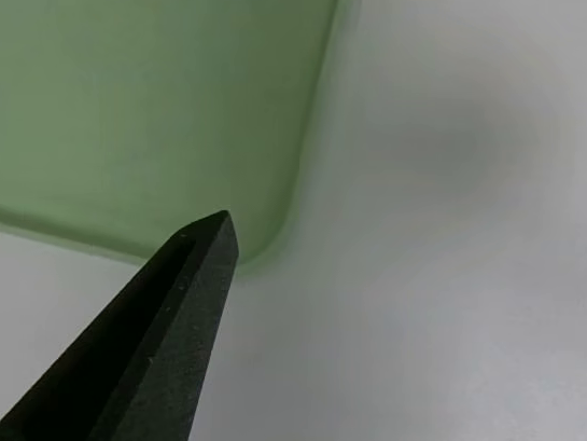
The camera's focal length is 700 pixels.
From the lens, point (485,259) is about 277 mm away.
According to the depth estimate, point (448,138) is 284 mm from the camera.
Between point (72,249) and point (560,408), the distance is 210 mm.
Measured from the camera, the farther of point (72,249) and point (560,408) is point (72,249).
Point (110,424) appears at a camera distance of 79 mm.
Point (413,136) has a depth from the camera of 286 mm.
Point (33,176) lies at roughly 313 mm from the camera.
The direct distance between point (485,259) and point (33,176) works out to 187 mm.
